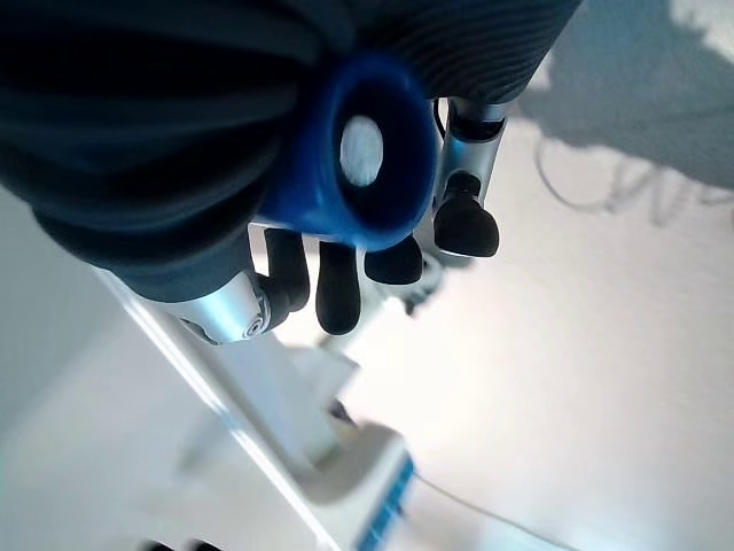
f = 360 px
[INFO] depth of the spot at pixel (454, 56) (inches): 3
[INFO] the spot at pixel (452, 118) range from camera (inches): 5
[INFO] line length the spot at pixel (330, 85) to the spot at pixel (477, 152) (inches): 3
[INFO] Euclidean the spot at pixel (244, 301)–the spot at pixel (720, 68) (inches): 23
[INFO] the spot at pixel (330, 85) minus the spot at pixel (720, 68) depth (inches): -13
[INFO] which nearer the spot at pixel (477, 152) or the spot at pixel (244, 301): spot at pixel (244, 301)
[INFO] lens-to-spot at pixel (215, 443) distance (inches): 9
